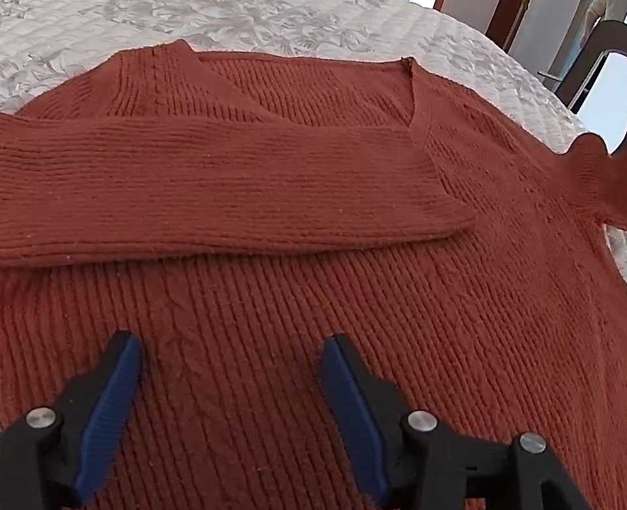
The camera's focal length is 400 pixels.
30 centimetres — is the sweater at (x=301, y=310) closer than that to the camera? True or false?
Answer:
True.
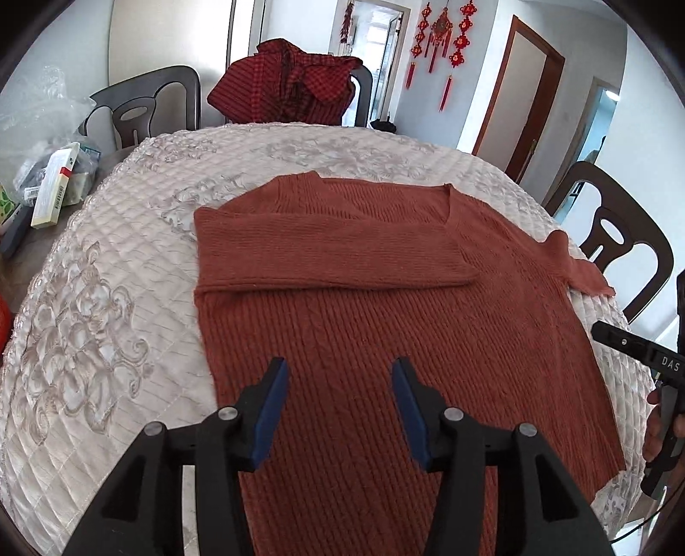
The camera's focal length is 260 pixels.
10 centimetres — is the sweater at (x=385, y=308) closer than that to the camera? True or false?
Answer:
False.
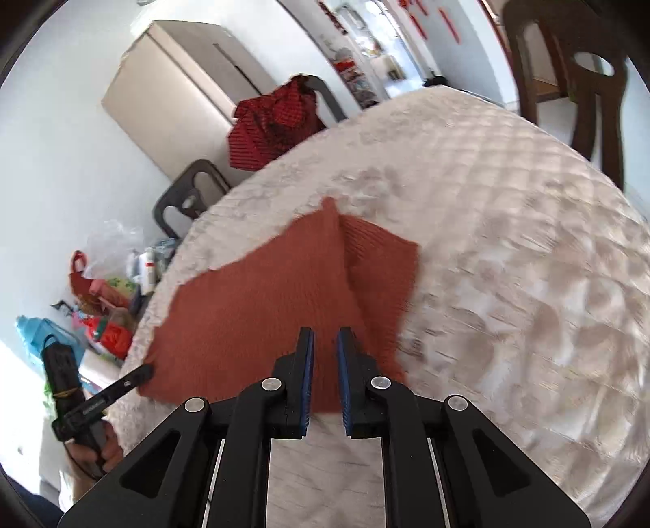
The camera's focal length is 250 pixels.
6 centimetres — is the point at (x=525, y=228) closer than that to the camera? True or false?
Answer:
False.
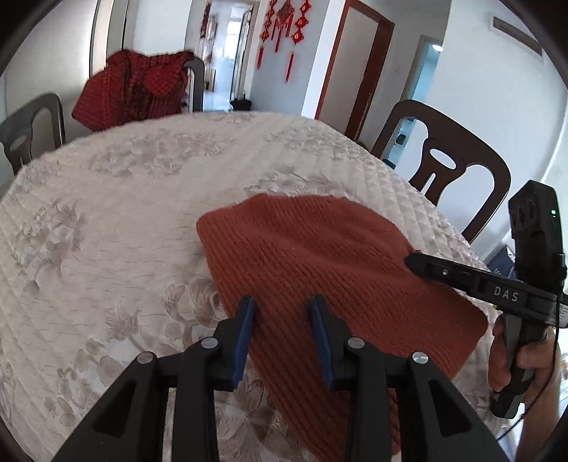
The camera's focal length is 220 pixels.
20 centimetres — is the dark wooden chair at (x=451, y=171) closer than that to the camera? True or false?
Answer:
False.
